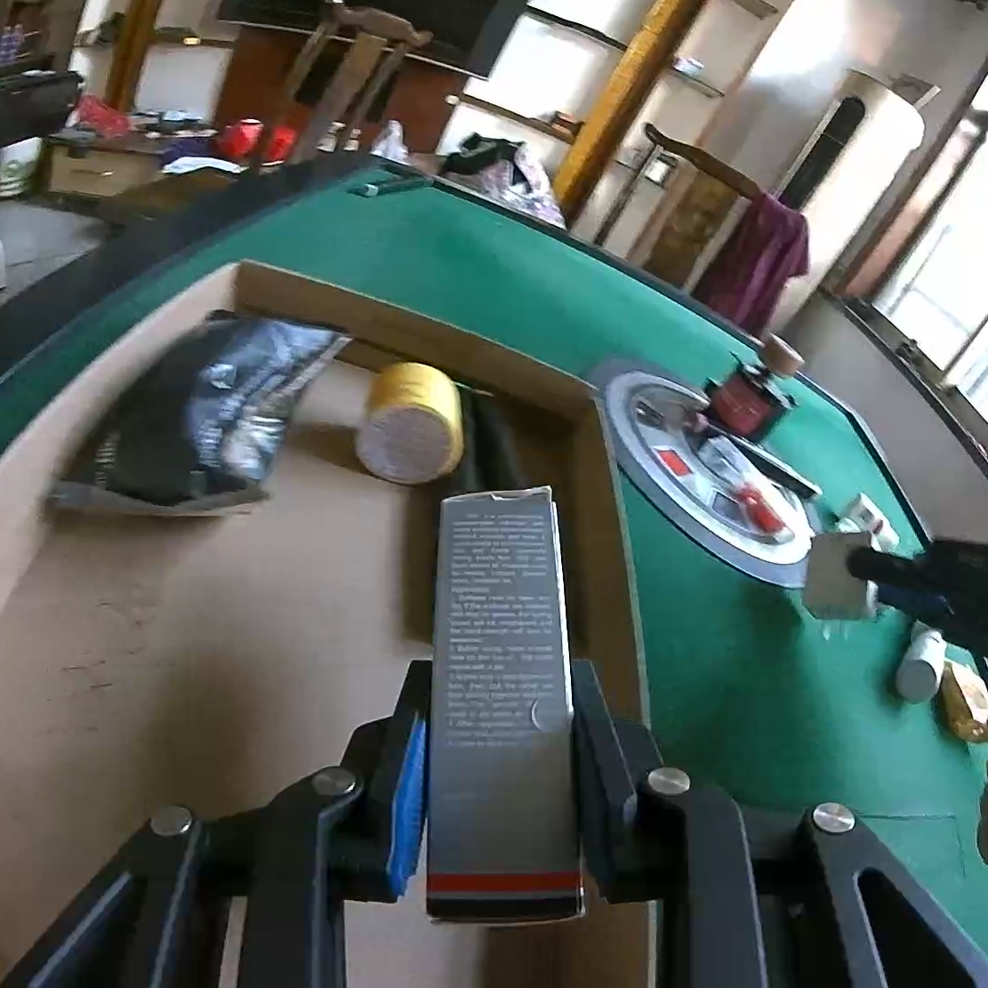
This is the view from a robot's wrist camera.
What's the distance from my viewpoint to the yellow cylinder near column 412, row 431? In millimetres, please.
208 millimetres
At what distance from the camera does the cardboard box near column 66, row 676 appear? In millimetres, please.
119 millimetres
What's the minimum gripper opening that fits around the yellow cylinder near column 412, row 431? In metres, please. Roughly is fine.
0.04 metres
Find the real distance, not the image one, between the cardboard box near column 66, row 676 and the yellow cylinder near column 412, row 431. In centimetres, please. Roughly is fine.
15 centimetres
